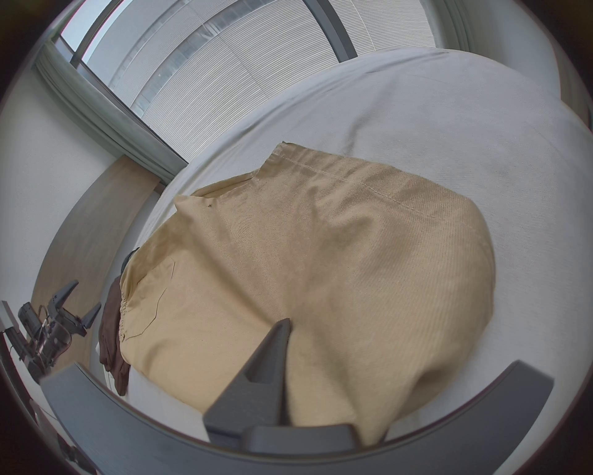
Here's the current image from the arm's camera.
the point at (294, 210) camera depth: 158 millimeters.
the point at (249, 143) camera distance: 331 millimeters.
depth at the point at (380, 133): 131 millimeters.
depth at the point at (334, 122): 187 millimeters.
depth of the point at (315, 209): 143 millimeters.
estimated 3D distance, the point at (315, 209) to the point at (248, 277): 86 millimeters.
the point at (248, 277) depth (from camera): 141 millimeters.
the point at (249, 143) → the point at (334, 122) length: 224 millimeters.
